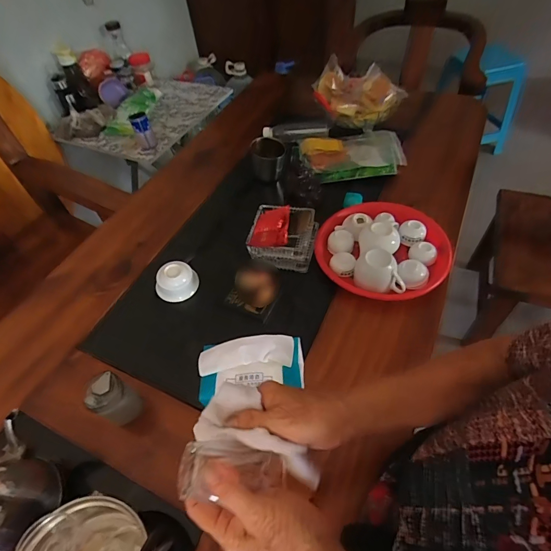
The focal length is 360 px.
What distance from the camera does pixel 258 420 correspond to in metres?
0.315

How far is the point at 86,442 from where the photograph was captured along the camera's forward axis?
21.99 inches

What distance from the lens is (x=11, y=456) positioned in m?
0.456

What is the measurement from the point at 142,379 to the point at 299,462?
0.388 metres

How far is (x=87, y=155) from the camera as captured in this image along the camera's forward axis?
1.548 metres

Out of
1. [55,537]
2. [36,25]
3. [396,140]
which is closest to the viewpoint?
[55,537]

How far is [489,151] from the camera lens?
2.033 metres

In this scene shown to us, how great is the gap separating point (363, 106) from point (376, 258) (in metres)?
0.463

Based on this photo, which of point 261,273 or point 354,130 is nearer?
point 261,273

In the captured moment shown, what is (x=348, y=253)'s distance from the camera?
70.6 centimetres

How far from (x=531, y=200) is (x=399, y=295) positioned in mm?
976

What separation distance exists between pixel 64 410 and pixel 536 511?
634 millimetres

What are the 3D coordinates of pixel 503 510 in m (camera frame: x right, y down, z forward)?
(0.143, 0.147, 0.224)

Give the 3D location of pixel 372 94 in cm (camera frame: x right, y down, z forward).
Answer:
(23.7, -44.2, 87.3)

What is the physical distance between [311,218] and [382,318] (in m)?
0.239

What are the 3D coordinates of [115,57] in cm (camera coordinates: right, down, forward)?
(-71.7, -97.5, 160.1)

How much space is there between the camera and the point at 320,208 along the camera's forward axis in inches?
33.13

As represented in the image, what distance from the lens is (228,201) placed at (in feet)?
2.916

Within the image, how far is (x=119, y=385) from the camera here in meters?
0.527

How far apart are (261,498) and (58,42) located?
1762 mm

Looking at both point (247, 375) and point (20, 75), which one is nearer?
point (247, 375)

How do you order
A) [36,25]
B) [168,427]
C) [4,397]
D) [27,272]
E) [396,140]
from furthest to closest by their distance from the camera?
[36,25]
[27,272]
[396,140]
[4,397]
[168,427]

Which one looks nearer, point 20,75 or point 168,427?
point 168,427
